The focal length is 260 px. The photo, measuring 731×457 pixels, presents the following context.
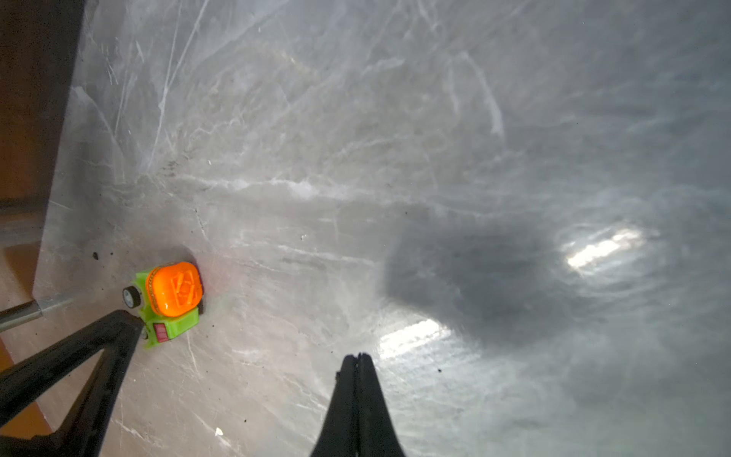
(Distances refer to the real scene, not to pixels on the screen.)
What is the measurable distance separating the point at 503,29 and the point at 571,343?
0.316 ft

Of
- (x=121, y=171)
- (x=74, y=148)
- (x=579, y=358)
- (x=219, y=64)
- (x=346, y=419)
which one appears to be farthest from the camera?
(x=74, y=148)

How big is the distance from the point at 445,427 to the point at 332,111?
0.138 meters

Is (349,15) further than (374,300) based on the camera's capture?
No

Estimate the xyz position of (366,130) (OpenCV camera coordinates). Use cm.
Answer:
(0.4, -3.3, 10.0)

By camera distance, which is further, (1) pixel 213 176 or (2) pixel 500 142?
(1) pixel 213 176

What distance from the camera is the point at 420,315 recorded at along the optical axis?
0.108 m

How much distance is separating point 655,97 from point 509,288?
0.062m

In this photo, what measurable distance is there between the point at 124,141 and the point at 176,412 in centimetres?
22.6

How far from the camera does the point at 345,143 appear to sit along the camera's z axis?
0.105 meters

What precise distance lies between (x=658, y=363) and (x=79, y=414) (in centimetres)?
24.1

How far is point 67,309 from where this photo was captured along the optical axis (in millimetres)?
306

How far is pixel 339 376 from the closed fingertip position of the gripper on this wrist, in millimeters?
16

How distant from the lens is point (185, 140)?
0.147 m

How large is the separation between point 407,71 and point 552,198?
0.201 feet

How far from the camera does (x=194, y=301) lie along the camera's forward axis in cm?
16.7

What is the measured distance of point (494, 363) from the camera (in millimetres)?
99

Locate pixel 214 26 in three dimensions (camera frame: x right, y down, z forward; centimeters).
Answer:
(-6.7, -8.5, 12.0)

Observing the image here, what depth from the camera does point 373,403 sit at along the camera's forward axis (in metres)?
0.069

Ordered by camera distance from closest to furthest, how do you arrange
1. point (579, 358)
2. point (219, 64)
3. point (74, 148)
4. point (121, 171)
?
point (579, 358)
point (219, 64)
point (121, 171)
point (74, 148)

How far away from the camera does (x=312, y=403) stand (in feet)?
0.494

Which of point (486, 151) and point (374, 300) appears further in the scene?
point (374, 300)

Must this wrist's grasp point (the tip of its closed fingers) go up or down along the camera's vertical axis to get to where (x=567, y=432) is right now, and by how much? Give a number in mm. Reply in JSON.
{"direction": "down", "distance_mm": 21}

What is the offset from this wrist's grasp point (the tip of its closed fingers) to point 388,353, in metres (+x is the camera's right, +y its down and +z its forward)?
(0.015, 0.007, 0.025)

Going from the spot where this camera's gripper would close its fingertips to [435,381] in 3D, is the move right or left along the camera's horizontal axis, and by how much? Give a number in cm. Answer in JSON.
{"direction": "right", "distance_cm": 3.5}

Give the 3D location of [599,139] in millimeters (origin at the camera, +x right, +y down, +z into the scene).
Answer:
(68, -21, 72)

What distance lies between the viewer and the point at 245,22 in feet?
0.369
